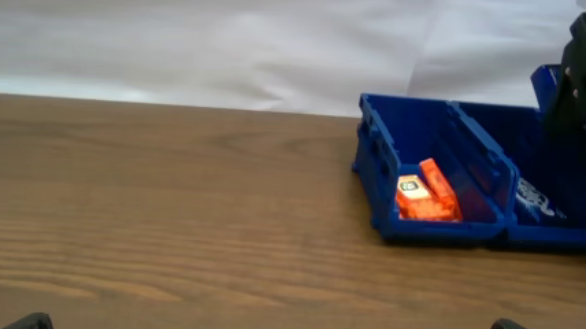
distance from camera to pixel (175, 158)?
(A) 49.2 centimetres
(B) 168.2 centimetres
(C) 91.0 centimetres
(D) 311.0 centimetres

A

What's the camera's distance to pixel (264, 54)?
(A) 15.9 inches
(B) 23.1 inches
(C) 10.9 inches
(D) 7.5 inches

B

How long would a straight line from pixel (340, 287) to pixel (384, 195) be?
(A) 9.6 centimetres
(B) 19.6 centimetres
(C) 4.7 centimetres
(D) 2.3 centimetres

A

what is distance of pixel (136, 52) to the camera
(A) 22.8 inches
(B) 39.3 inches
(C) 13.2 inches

A

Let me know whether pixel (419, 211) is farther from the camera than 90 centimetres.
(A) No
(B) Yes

A

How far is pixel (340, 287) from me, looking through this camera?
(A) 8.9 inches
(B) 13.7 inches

B

